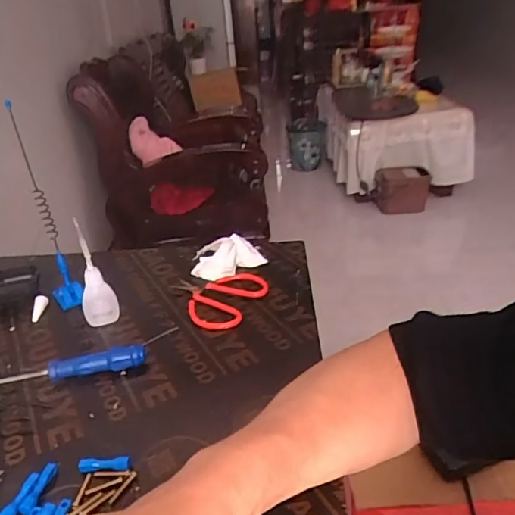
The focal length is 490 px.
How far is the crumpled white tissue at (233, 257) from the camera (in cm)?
60.4
